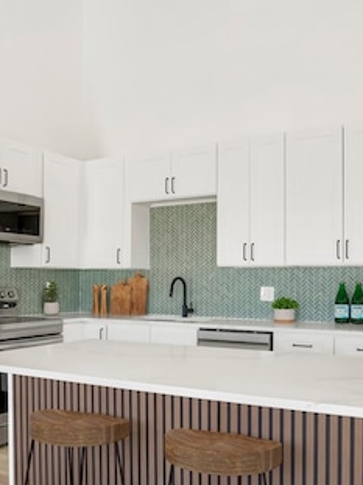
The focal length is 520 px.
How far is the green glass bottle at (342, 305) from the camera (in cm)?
410.5
